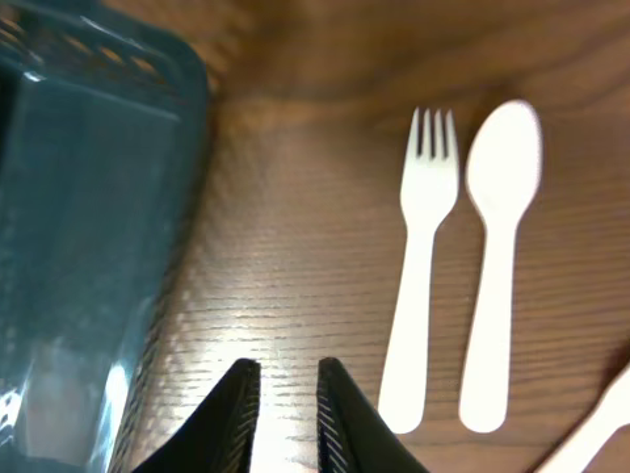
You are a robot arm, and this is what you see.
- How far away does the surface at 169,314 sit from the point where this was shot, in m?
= 0.215
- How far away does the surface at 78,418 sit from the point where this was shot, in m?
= 0.220
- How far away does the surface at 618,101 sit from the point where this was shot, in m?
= 0.208
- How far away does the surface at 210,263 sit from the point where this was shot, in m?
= 0.213
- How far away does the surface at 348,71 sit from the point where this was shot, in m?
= 0.204
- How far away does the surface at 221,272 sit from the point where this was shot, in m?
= 0.213
